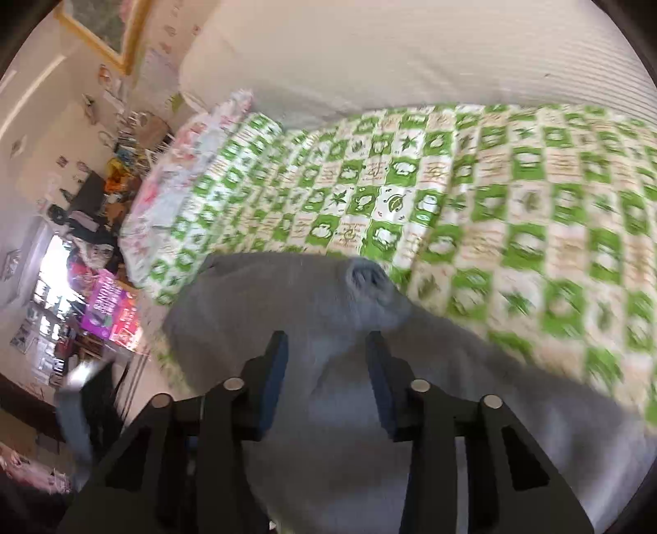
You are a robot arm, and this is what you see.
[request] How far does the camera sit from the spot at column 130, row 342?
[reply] 164.4 cm
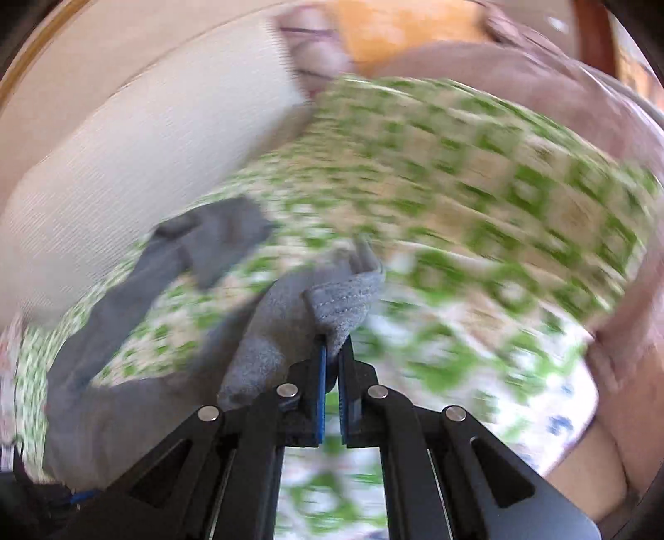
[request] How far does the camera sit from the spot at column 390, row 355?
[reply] 16.7 cm
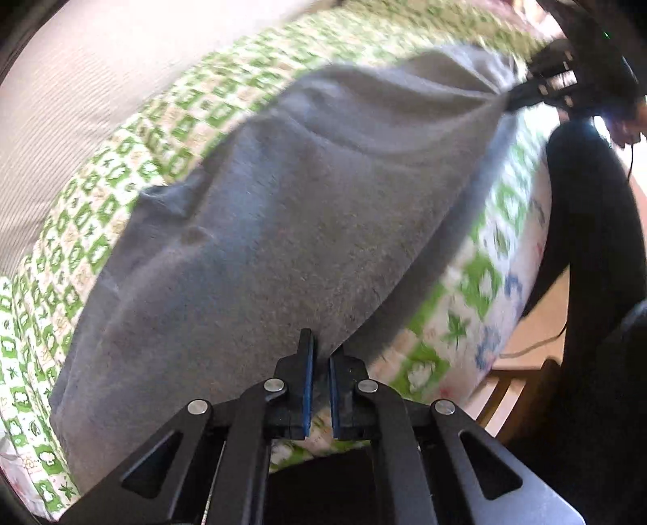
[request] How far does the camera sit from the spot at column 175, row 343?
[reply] 14.2 cm
